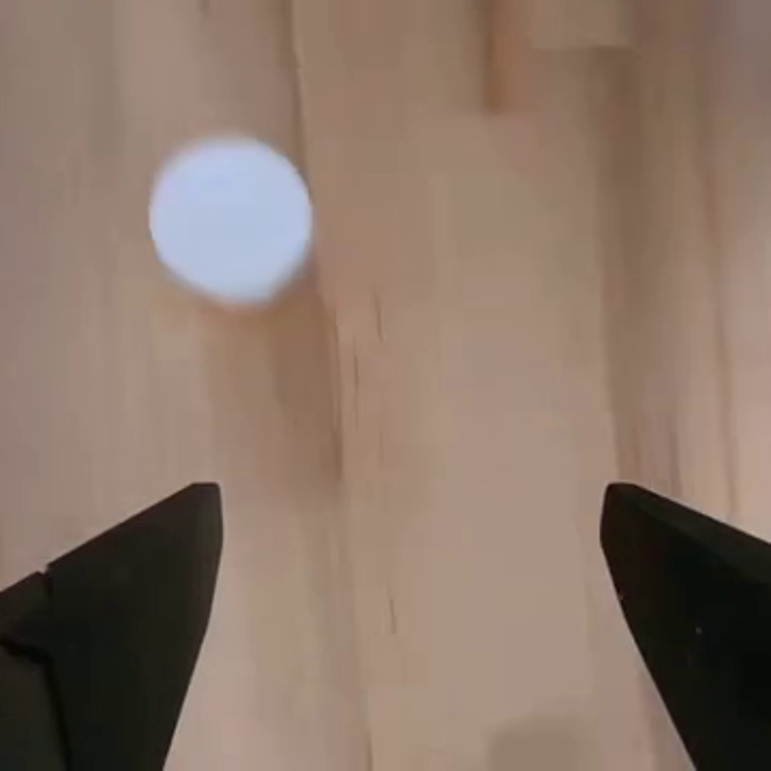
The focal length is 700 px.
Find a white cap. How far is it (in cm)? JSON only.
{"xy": [228, 200], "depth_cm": 18.7}
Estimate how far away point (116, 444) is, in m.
0.251
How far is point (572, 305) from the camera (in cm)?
27.3
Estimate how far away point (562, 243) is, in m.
0.272
